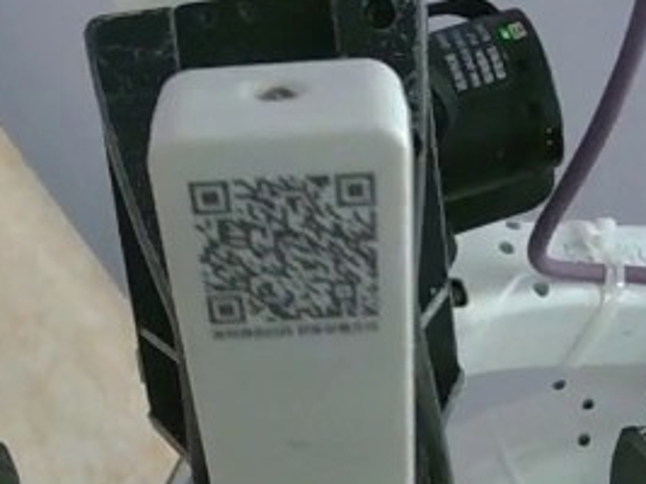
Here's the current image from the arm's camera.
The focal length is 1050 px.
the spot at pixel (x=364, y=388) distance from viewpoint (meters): 0.168
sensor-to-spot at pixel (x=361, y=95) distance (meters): 0.146
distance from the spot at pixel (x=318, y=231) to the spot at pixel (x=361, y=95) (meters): 0.020
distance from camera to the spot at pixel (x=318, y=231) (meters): 0.149
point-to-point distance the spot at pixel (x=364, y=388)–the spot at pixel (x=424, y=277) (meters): 0.101
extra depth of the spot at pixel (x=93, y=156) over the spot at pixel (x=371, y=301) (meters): 0.696
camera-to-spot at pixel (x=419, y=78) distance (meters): 0.248
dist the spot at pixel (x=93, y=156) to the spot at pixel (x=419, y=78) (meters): 0.641
